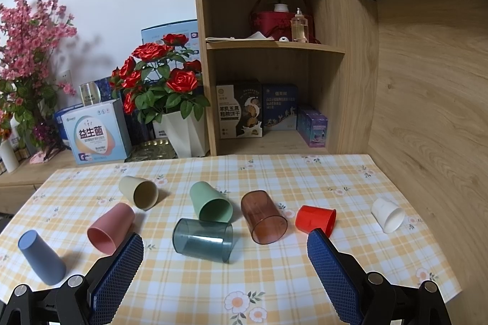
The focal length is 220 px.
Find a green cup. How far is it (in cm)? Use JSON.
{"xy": [215, 209], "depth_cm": 46.5}
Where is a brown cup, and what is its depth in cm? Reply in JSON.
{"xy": [267, 225], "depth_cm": 37.6}
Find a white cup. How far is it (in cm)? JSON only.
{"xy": [386, 212], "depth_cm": 36.0}
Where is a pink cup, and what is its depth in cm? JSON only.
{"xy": [108, 231], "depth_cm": 36.1}
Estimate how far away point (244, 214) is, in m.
0.427
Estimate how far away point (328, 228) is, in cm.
38.2
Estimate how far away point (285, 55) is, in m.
0.825
